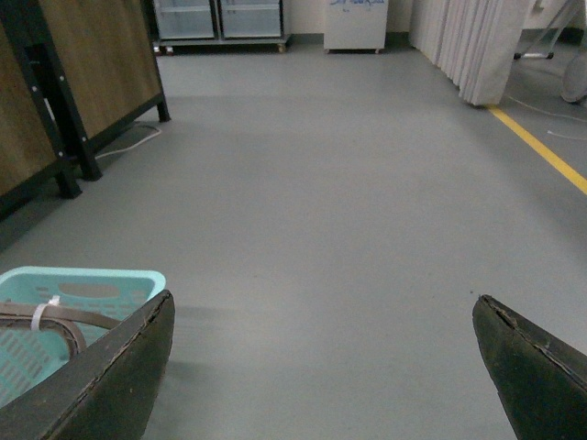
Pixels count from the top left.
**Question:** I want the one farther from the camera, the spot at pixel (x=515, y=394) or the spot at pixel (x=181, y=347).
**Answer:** the spot at pixel (x=181, y=347)

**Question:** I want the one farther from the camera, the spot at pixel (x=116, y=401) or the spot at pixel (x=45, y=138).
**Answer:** the spot at pixel (x=45, y=138)

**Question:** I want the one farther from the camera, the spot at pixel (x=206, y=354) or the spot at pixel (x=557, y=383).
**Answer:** the spot at pixel (x=206, y=354)

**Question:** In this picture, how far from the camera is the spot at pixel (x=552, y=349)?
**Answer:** 75 mm

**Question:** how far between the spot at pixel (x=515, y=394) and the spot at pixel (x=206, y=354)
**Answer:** 707 mm

